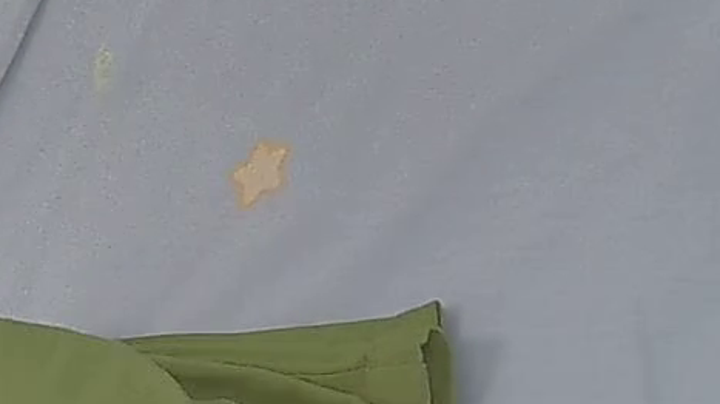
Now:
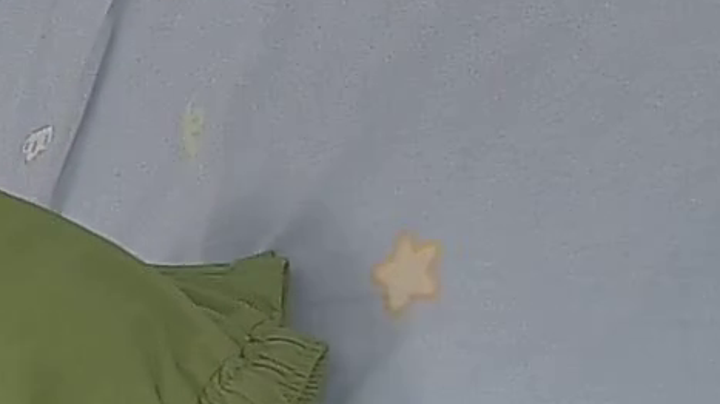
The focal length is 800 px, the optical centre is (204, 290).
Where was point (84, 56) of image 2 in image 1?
[20, 12]
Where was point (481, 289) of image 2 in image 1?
[315, 180]
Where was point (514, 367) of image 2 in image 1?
[334, 244]
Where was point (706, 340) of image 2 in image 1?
[498, 208]
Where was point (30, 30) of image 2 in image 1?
out of view
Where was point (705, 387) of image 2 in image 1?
[493, 248]
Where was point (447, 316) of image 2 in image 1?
[285, 206]
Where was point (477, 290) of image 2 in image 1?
[311, 182]
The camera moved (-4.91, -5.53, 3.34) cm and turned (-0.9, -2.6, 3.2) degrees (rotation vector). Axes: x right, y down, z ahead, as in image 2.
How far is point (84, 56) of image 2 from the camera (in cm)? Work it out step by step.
Same point in image 1: (20, 12)
Lens distortion: too large to triangulate
Depth by eye ≈ 69.3 cm
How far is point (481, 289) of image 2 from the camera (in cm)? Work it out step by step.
Same point in image 1: (315, 180)
Lens distortion: too large to triangulate
Depth by eye ≈ 30.8 cm
